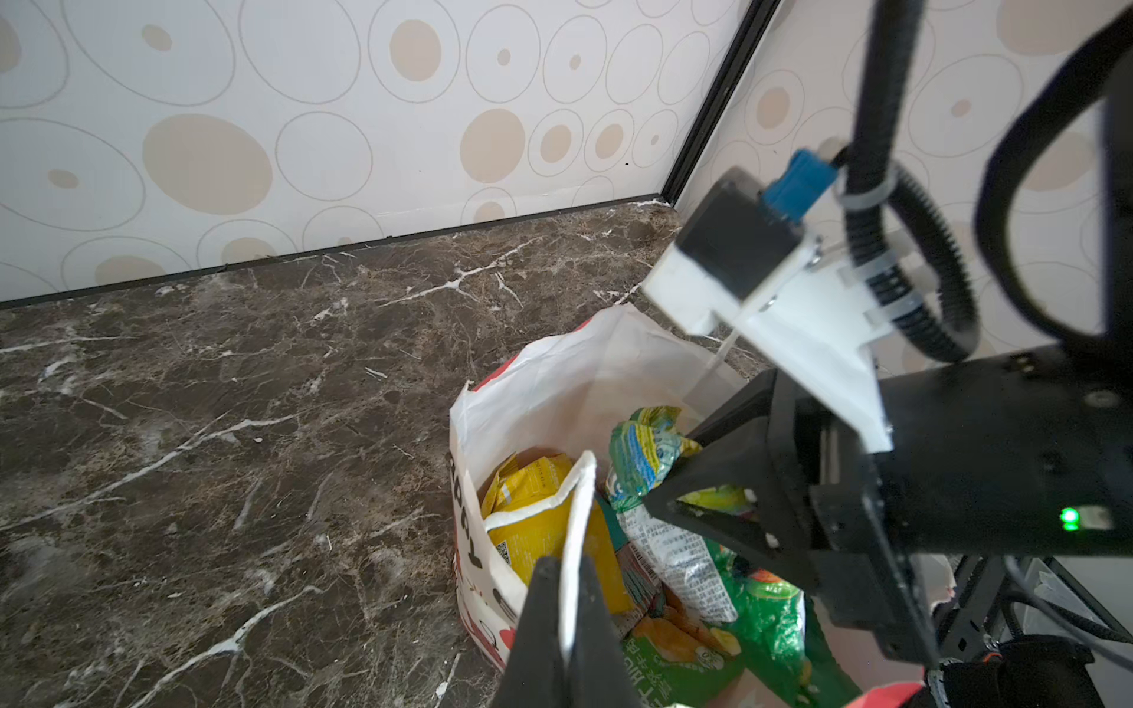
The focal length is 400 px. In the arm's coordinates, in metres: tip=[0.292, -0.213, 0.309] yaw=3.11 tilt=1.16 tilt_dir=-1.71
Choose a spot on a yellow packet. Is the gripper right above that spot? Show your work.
Yellow packet: at (529, 539)
Going straight down, the gripper lands at: (467, 666)
Offset right in the image: about 0.024 m
Offset up in the image: about 0.060 m
Image right, in the arm's axes = (cos(yaw), sin(yaw)) = (cos(3.11), sin(3.11)) = (-1.000, 0.032)
Image up, in the arm's axes = (-sin(yaw), cos(yaw)) = (-0.032, -1.000)
Move = offset right * image right + offset up * image up = 0.024 * (-1.000, 0.032) + 0.060 * (-0.032, -1.000) = (-0.026, -0.059) m
Goal = tip + move = (0.292, -0.213) + (-0.026, -0.059) = (0.266, -0.272) m
Distance to move = sqrt((-0.026)^2 + (-0.059)^2) = 0.064 m
Lined up (within 0.02 m)? 0.064 >= 0.02, so no
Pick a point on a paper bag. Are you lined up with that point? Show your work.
Paper bag: at (584, 377)
Going straight down, the gripper lands at: (467, 666)
Offset right in the image: about 0.050 m
Offset up in the image: about 0.149 m
Image right, in the arm's axes = (cos(yaw), sin(yaw)) = (cos(3.11), sin(3.11)) = (-1.000, 0.032)
Image up, in the arm's axes = (-sin(yaw), cos(yaw)) = (-0.032, -1.000)
Move = offset right * image right + offset up * image up = 0.050 * (-1.000, 0.032) + 0.149 * (-0.032, -1.000) = (-0.055, -0.147) m
Goal = tip + move = (0.292, -0.213) + (-0.055, -0.147) = (0.237, -0.360) m
Distance to move = sqrt((-0.055)^2 + (-0.147)^2) = 0.157 m
Lined up (within 0.02 m)? 0.157 >= 0.02, so no
